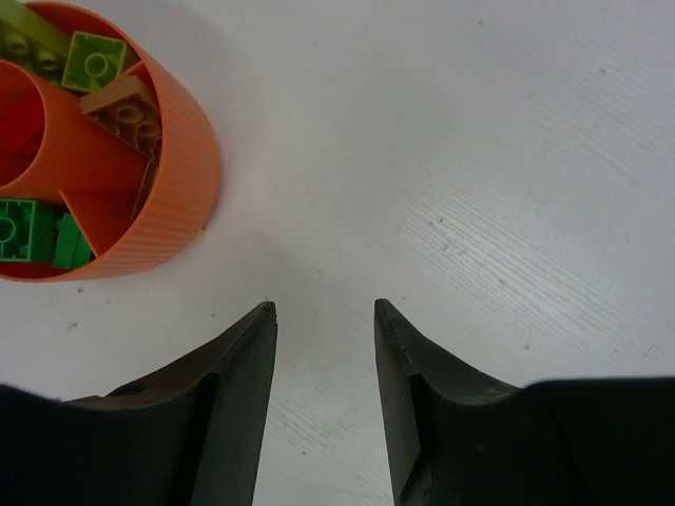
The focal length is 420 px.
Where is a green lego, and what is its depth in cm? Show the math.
Pixel: (26, 220)
Edges: (28, 200), (28, 261)
Apparent size = 261 - 200 = 61 px
Real size ≈ 3.2 cm
Depth = focal length * real size / apparent size = 420 * 3.2 / 61 = 22.0 cm
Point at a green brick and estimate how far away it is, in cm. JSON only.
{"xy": [34, 44], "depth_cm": 21.4}
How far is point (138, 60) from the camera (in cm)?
23.7
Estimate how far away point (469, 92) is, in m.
0.284
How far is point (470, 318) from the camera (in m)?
0.281
